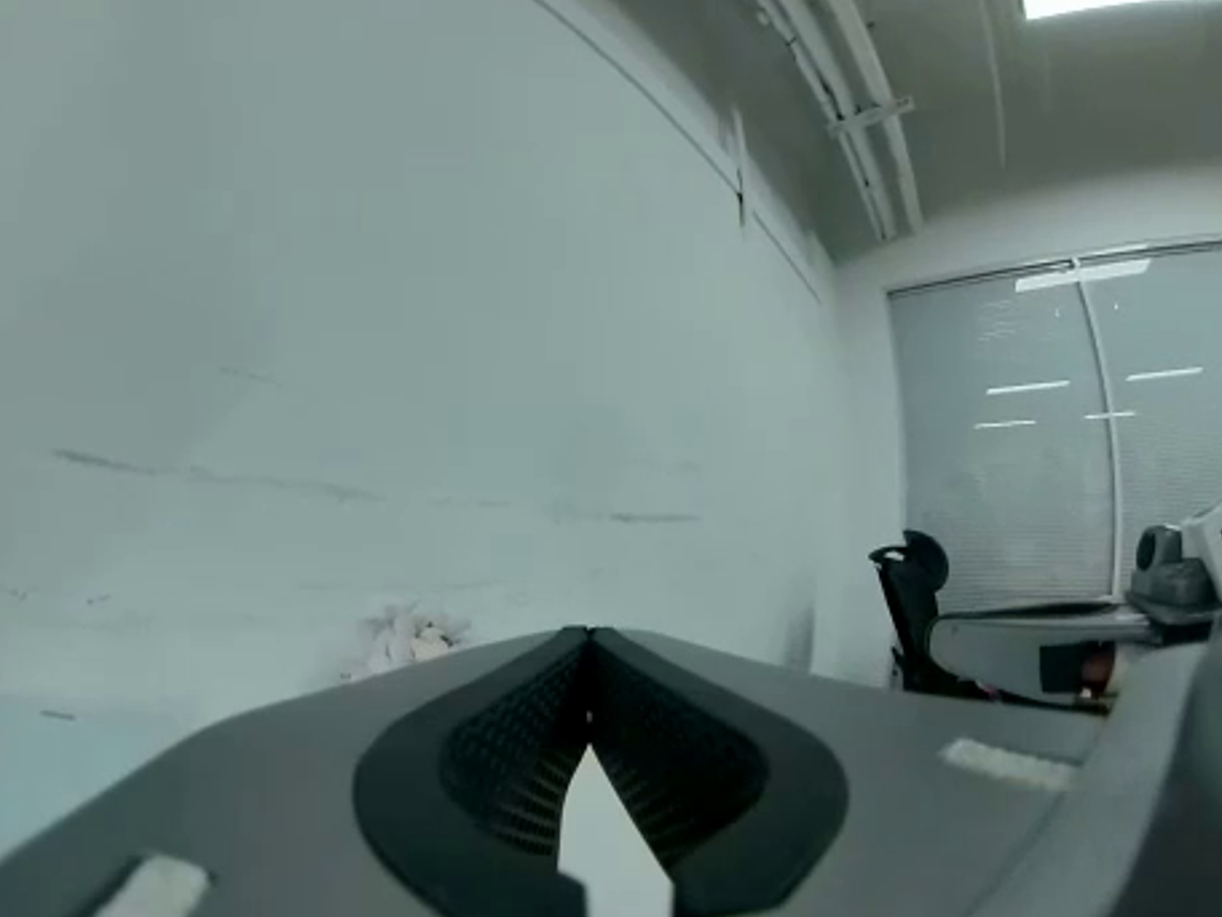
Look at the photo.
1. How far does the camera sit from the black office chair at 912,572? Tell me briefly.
Depth: 35.2in.
